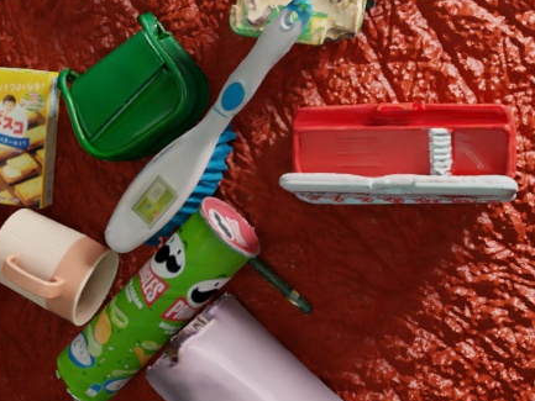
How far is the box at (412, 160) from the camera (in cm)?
100.1
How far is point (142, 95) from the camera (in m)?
1.074
